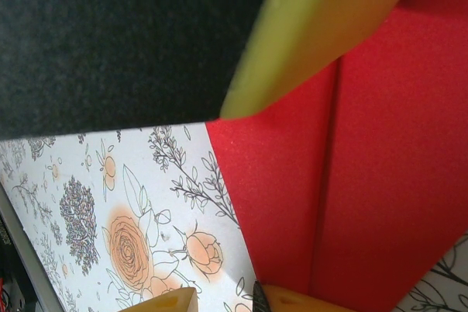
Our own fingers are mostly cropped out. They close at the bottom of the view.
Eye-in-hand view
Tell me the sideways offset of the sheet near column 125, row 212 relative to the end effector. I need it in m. My estimate is 0.049 m left.
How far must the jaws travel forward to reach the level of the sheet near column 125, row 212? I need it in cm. Close to 5.9 cm.
